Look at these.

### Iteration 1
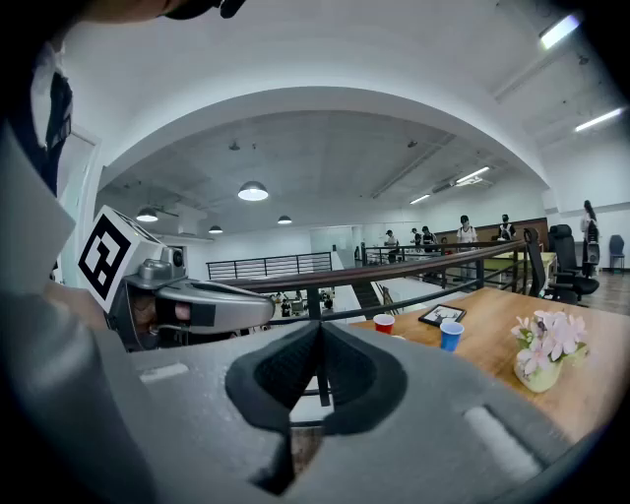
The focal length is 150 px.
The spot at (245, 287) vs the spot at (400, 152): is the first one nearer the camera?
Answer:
Yes.
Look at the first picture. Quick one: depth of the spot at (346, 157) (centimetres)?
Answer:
Its depth is about 360 cm.

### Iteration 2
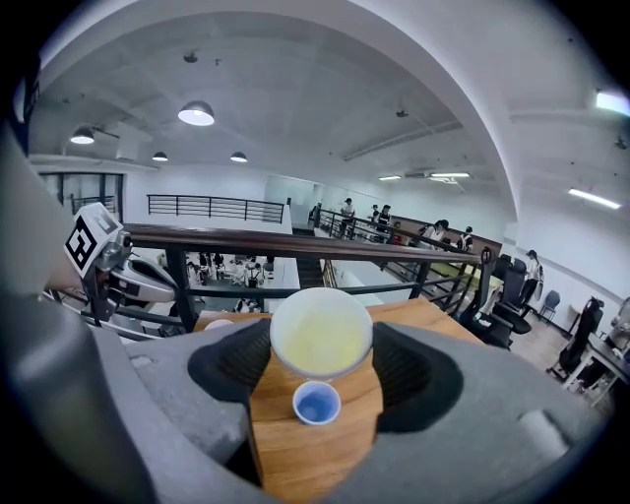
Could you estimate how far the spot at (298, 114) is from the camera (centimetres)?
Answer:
The depth is 310 cm.
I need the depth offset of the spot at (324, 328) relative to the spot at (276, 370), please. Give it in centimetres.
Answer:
Just about -18 cm.
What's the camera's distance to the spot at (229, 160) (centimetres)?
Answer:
That's 416 cm.
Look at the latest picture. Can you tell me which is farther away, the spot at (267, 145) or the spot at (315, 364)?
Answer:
The spot at (267, 145) is the farther one.
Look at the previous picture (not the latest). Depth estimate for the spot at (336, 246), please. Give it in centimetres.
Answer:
The depth is 636 cm.
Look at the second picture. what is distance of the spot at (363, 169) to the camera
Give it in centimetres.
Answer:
The spot at (363, 169) sits about 590 cm away.
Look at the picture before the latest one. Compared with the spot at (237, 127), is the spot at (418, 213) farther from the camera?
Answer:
Yes.
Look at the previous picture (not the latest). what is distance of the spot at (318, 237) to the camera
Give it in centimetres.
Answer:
The camera is 626 cm from the spot at (318, 237).
